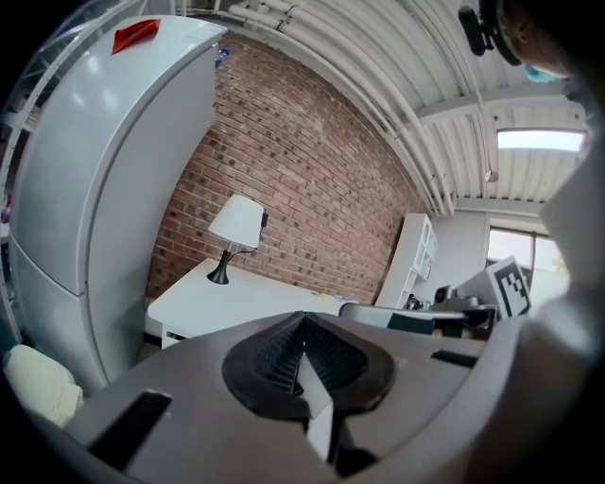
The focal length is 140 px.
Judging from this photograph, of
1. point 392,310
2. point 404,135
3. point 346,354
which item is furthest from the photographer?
point 404,135

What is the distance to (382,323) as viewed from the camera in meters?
0.103

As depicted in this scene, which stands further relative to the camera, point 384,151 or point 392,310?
point 384,151

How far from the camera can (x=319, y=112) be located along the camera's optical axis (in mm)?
964

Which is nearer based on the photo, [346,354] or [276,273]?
[346,354]

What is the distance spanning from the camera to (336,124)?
104.5 centimetres

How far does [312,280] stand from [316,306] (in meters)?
0.392

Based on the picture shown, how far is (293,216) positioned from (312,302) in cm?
58.1

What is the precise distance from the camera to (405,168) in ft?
5.260

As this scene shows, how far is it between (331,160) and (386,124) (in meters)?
0.870

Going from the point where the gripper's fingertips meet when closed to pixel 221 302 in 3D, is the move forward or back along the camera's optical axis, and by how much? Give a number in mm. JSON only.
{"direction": "forward", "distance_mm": 320}

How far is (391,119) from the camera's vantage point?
3.504 ft

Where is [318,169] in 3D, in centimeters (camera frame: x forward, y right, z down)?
(103.4, 13.8, -54.1)

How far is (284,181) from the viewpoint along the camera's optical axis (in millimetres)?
935

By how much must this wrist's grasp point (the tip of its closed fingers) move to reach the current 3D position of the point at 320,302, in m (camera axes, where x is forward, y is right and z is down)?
(0.744, 0.123, 0.350)

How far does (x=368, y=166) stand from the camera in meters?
1.268

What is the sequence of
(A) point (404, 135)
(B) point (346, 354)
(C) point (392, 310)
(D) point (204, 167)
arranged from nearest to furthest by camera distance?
(B) point (346, 354), (C) point (392, 310), (D) point (204, 167), (A) point (404, 135)

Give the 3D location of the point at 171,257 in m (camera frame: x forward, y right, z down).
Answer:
(0.684, -0.773, 0.109)

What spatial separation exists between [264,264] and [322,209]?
0.606m

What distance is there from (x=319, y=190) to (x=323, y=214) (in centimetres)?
18.7

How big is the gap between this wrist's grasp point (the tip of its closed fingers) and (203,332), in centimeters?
32.9

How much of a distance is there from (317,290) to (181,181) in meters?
1.261

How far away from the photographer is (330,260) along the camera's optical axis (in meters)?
1.202

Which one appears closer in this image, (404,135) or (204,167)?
(204,167)

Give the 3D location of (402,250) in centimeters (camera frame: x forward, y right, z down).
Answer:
(150.7, 123.0, 13.9)

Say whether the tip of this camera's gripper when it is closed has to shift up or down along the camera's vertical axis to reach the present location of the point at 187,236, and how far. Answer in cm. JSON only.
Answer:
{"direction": "up", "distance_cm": 6.9}

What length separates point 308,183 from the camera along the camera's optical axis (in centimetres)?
101.7
